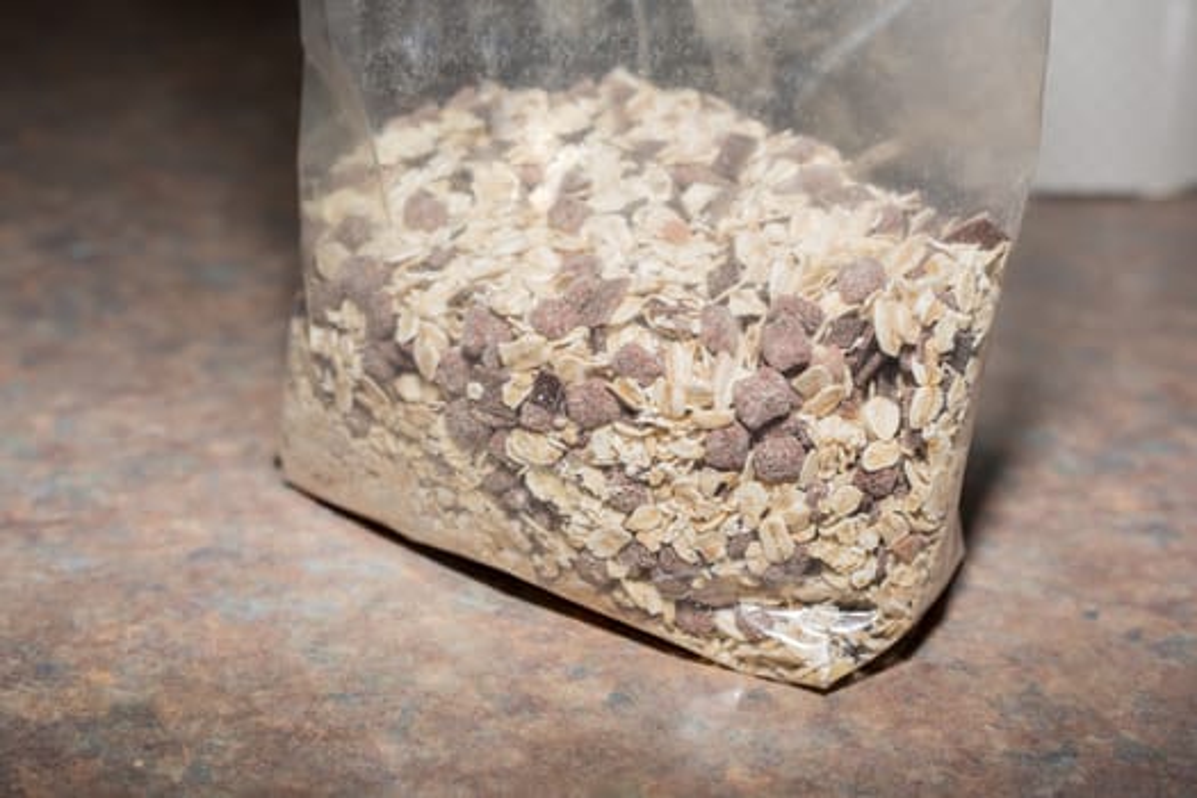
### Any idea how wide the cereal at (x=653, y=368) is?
roughly 14.5 cm

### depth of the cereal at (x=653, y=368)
Approximately 56.7 cm.

